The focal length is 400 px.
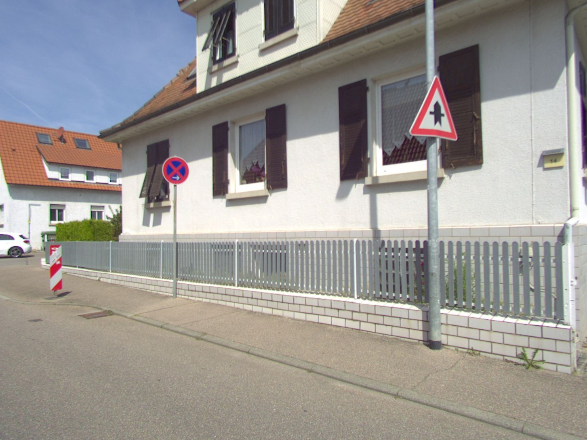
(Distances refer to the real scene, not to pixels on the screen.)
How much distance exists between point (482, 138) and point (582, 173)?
4.00 ft

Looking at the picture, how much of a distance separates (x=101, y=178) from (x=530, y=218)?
31.0 m

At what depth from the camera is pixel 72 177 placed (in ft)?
94.9

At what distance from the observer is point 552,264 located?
4453 millimetres

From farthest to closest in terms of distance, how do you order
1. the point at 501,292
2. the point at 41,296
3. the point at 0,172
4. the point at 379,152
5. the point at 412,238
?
the point at 0,172 → the point at 41,296 → the point at 379,152 → the point at 412,238 → the point at 501,292

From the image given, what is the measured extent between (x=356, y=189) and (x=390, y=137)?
103 centimetres

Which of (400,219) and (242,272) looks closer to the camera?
(400,219)

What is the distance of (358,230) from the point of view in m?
7.08

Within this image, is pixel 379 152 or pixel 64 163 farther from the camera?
pixel 64 163

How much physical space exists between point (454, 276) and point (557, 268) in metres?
1.08

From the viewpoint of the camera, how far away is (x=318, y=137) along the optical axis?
25.3 ft

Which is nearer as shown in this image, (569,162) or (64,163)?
(569,162)

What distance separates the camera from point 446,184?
6200 mm

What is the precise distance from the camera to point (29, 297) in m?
8.92

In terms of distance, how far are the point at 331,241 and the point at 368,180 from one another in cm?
126

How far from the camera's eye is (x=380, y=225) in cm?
685

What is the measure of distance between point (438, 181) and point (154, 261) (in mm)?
6567

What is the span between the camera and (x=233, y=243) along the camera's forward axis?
7749mm

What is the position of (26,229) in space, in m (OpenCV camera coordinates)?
(-18.34, 0.67, 26.41)

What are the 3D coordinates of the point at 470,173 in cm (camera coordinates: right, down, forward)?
(253, -65, 600)

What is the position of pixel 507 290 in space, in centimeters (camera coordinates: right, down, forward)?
(286, 92, 561)

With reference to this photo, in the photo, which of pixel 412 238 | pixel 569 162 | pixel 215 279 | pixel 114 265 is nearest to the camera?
pixel 569 162

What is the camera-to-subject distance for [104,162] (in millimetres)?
31764
